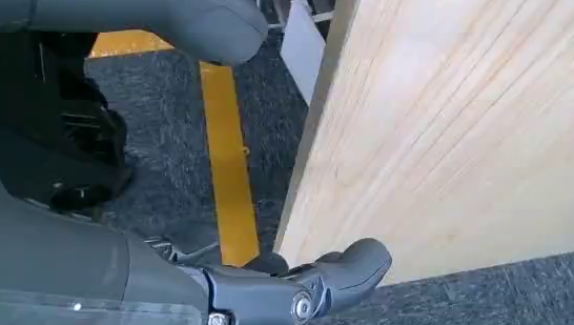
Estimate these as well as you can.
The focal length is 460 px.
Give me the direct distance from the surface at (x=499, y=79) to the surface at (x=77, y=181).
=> 291 millimetres
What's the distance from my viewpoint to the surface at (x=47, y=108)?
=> 297 millimetres
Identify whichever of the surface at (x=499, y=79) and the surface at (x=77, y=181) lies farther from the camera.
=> the surface at (x=77, y=181)
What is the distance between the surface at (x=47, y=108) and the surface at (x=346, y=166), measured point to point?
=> 202 millimetres
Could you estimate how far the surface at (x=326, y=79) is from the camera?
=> 182 millimetres
